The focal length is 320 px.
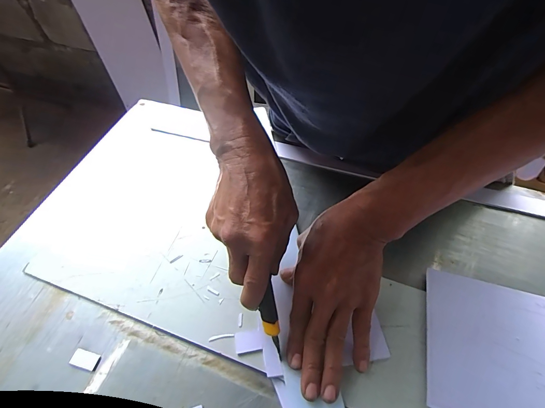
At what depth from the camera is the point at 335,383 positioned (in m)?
0.29

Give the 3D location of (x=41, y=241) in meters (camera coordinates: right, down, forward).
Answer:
(-0.289, 0.046, 0.398)

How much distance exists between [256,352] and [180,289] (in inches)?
4.36

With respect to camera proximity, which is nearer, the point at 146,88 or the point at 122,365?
the point at 122,365

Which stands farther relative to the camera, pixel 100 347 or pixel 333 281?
pixel 100 347

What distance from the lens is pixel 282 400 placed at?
11.72 inches

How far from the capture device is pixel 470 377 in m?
0.30

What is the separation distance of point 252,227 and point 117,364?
205mm

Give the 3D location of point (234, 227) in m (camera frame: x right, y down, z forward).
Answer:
(-0.032, 0.020, 0.271)

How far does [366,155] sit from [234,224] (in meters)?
0.16

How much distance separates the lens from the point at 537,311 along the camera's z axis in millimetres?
340

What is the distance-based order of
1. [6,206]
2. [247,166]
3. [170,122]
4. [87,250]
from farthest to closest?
[6,206] > [170,122] > [87,250] > [247,166]

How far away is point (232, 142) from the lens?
286 millimetres

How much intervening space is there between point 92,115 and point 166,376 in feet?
5.82

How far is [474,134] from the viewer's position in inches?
9.50

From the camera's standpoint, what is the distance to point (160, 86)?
144.5 cm

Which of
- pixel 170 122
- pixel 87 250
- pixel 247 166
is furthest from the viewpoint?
pixel 170 122

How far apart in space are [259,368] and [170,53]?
1180 mm

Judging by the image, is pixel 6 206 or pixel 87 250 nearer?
pixel 87 250

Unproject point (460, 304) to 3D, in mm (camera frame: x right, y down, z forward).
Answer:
(202, 108, 342)

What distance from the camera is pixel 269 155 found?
0.28 m

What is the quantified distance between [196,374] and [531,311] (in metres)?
0.36

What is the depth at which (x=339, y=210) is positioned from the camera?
308 millimetres
